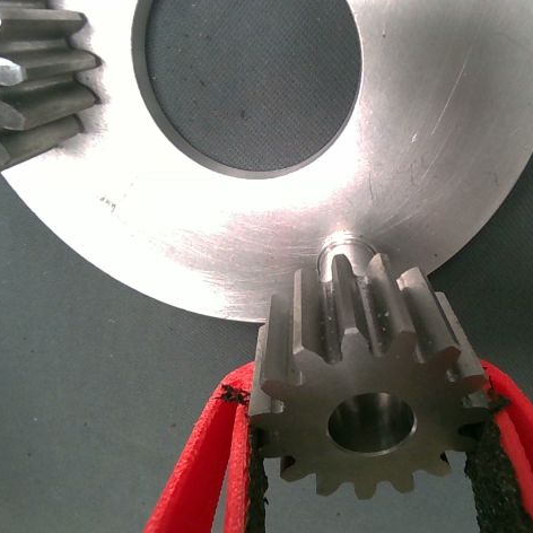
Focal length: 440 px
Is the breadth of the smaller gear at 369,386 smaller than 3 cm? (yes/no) No
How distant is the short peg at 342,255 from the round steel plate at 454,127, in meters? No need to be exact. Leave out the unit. 0.04
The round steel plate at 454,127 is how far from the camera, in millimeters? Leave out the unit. 102
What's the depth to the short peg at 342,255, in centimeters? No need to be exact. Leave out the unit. 9
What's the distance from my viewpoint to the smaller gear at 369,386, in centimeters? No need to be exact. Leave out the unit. 7
